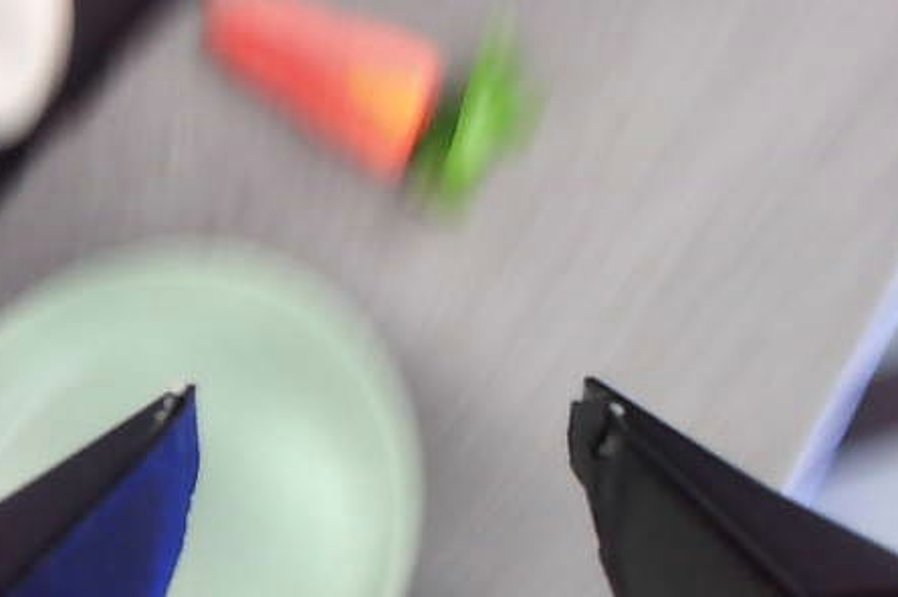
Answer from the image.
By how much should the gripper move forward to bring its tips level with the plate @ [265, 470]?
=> approx. 18.5 centimetres
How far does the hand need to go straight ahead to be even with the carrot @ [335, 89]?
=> approx. 29.9 centimetres
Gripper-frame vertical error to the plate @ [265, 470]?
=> 14.2 centimetres down
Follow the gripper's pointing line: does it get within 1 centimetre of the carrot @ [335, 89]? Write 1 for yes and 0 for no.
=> 0
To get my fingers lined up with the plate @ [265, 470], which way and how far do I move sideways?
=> 4.8 centimetres to the left
